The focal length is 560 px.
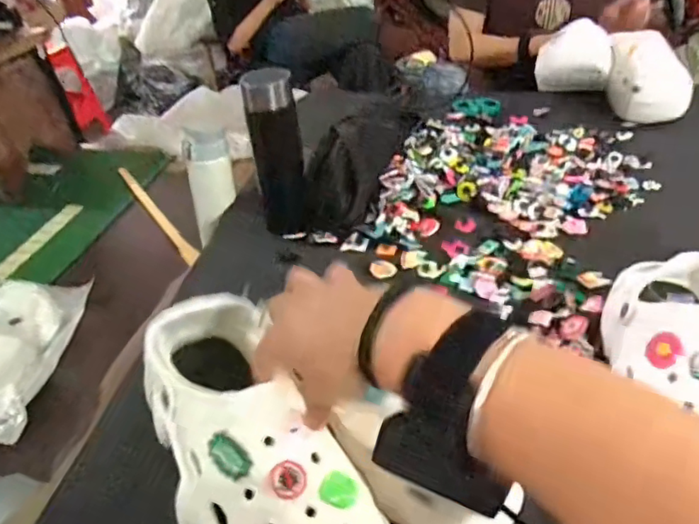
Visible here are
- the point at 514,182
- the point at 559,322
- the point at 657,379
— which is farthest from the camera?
the point at 514,182

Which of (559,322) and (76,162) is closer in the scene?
(559,322)

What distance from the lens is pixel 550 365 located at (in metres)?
0.240

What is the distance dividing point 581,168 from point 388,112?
5.656 ft

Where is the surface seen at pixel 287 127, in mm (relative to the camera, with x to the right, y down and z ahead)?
(-77, -168, 699)

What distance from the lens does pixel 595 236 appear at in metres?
0.695

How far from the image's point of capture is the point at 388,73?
258.4 centimetres

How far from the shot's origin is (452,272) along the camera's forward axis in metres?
0.655

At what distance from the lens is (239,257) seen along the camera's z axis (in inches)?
30.17

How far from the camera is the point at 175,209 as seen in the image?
1.194m

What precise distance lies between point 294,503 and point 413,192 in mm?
507

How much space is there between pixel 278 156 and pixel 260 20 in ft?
5.873

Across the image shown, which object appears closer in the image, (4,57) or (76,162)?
(4,57)

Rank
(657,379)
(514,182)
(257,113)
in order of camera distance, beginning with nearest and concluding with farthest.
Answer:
(657,379)
(257,113)
(514,182)

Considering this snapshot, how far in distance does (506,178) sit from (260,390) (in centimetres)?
53.1

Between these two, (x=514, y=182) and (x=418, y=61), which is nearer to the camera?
(x=514, y=182)

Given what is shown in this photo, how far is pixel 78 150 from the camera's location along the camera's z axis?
127.9 cm

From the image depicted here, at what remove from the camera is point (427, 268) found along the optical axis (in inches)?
26.04

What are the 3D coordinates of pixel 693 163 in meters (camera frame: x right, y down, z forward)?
(0.492, -0.141, 0.802)

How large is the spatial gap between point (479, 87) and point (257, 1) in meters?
1.385

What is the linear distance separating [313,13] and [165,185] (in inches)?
59.01

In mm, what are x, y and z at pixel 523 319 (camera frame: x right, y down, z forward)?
(186, 62, 600)

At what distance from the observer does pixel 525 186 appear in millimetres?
776
